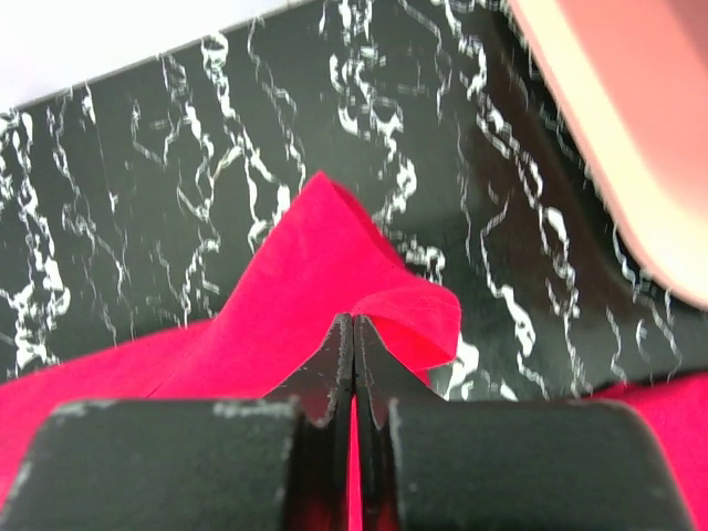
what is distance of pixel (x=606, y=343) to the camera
324 mm
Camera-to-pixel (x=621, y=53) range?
331 mm
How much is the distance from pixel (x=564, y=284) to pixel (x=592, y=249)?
36 mm
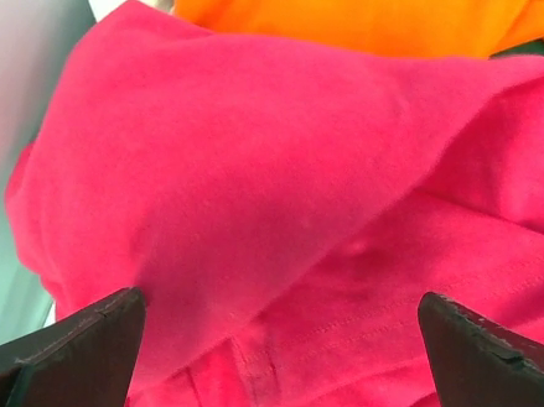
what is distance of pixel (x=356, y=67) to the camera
156 mm
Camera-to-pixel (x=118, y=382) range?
124 mm
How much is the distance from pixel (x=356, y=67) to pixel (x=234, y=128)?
43 mm
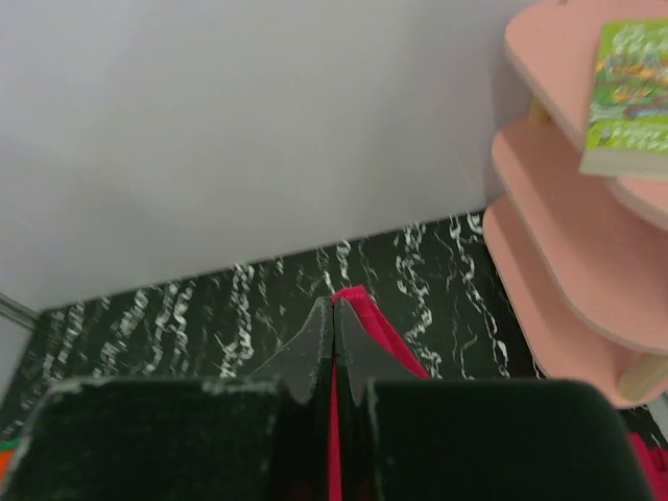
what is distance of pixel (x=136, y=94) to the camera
549 mm
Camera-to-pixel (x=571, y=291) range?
437 mm
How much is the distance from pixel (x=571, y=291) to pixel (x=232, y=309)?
586 mm
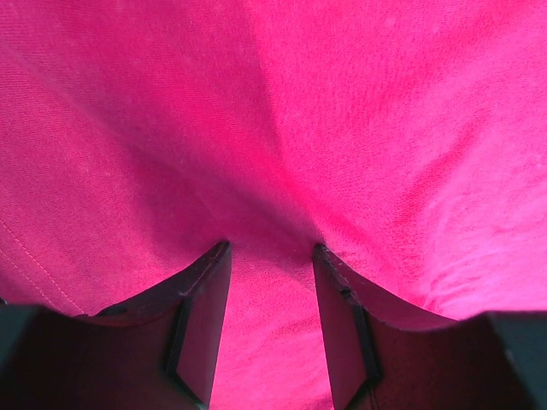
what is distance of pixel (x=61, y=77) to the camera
102 mm
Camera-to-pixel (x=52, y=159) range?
114 mm
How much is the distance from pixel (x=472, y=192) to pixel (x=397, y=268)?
53 mm
